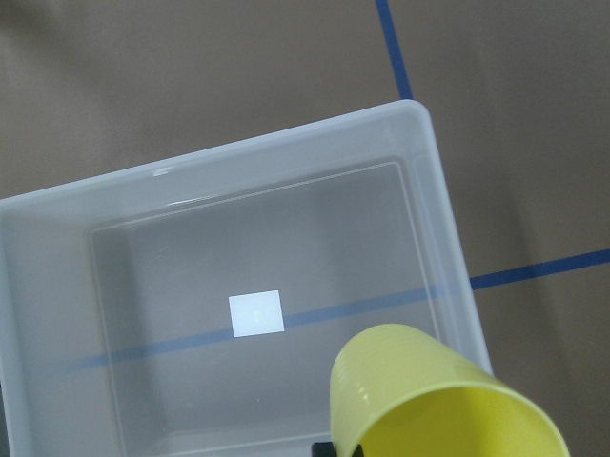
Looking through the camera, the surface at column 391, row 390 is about 15 cm away.
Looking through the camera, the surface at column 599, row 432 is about 33 cm away.
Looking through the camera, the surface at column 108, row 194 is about 33 cm away.
